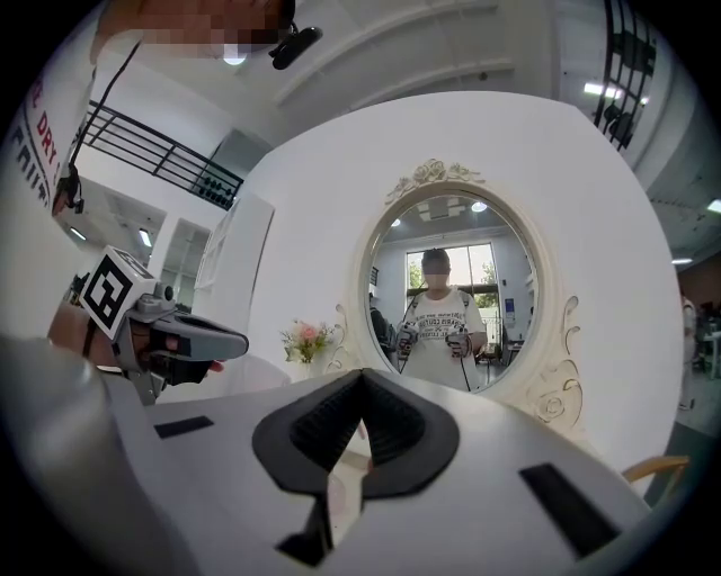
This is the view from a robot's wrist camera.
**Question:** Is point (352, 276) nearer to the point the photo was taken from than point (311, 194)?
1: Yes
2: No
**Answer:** 1: Yes

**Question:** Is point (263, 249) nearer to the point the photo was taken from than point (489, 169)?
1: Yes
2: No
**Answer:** 2: No

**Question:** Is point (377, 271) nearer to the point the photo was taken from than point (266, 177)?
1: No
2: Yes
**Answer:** 2: Yes

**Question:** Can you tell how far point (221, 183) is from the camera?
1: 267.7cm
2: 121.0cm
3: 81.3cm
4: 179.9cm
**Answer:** 1: 267.7cm

